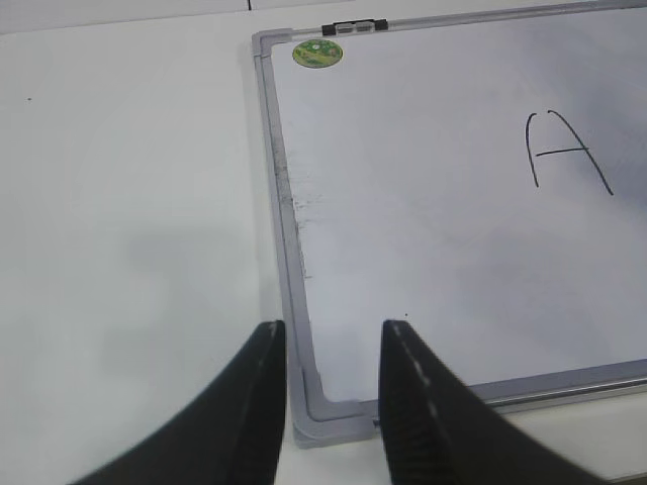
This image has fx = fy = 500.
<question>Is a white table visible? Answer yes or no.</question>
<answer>yes</answer>
